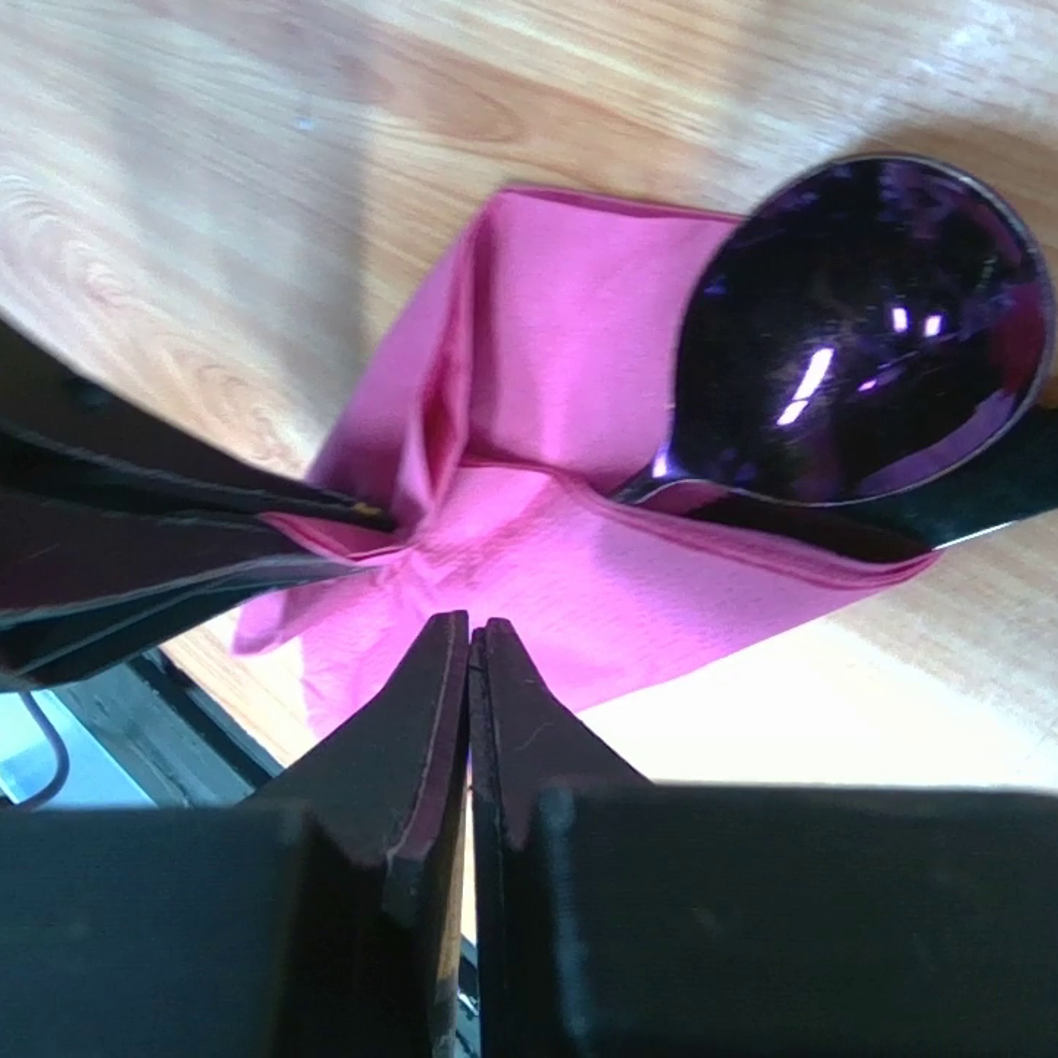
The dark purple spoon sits 4.4 inches from the camera.
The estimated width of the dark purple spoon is 1.7 inches.
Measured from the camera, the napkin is 6.7 inches away.
